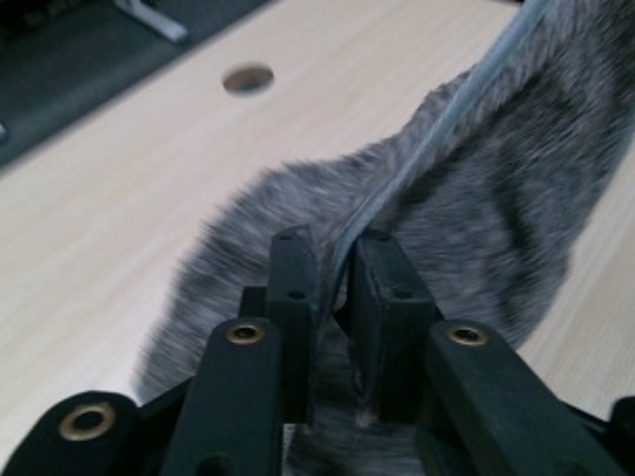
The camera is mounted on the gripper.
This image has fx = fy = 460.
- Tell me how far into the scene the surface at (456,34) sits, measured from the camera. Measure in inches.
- 17.9 in
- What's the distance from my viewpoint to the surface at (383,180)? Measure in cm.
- 10.9 cm
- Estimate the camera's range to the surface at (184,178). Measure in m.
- 0.357 m
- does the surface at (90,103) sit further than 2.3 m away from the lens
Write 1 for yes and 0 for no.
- 0
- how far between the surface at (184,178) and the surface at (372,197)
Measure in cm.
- 27.9 cm
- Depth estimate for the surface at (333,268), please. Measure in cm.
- 10.9 cm
